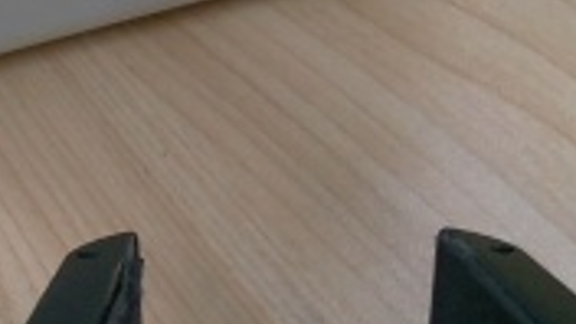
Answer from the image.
1. Please determine how far apart the surface at (469, 122) and the surface at (544, 184) are.
0.019m
2. Give the depth of the surface at (469, 122) relative to the camera.
A) 0.146m
B) 0.230m
C) 0.362m
A
3. I need the actual distance from the surface at (328, 129) to the surface at (83, 50), not the on-screen one.
A) 0.107m
B) 0.056m
B
